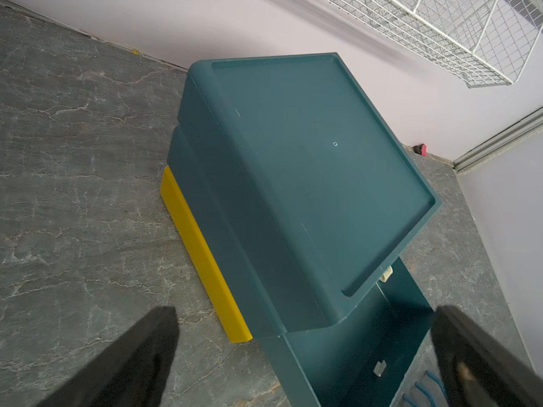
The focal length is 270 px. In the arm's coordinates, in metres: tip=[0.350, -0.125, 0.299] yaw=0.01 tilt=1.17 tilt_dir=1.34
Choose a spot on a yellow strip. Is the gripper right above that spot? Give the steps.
Yellow strip: pixel (206, 266)
Where the gripper would land: (170, 362)
Offset right in the image ≈ 0.009 m
Offset up in the image ≈ 0.082 m
Image right, in the arm's axes = (cos(yaw), sin(yaw)) = (cos(0.01), sin(0.01)) = (1.000, 0.010)
Image up, in the arm's axes = (-sin(yaw), cos(yaw)) = (-0.010, 1.000)
Move = offset right * image right + offset up * image up = 0.009 * (1.000, 0.010) + 0.082 * (-0.010, 1.000) = (0.008, 0.082) m
Goal = tip + move = (0.350, -0.125) + (0.008, 0.082) = (0.358, -0.043) m
Length of the move = sqrt(0.008^2 + 0.082^2) = 0.082 m
Lined up (within 0.02 m)? 0.082 >= 0.02, so no
